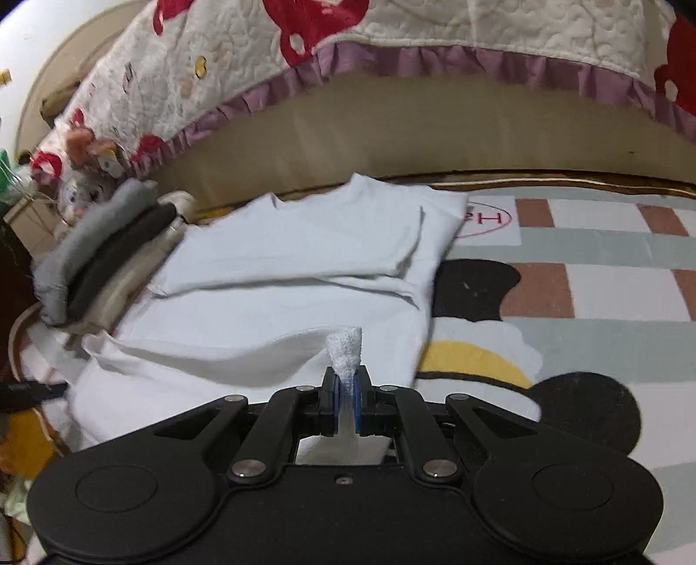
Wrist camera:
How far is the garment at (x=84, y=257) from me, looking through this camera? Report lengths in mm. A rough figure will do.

Roughly 434 mm.

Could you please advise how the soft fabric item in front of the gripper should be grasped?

Pinch an edge gently and lift slowly.

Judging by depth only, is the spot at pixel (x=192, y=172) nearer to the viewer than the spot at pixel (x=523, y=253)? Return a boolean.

False

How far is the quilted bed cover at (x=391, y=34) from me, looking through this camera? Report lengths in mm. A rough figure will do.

About 322 mm.

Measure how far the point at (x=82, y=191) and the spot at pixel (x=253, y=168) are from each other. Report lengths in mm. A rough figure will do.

561 mm

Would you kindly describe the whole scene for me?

A black two-fingered gripper is in the foreground, with a white garment spread on a patterned sheet just beyond it. A stack of folded cloth items sits to the left near some clutter. Behind them, a quilted cover with red figures and a purple ruffle hangs over a beige padded surface.

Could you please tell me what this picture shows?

It shows a black gripper at a white garment laid out on a colorful patterned sheet, with a stack of folded fabric nearby.

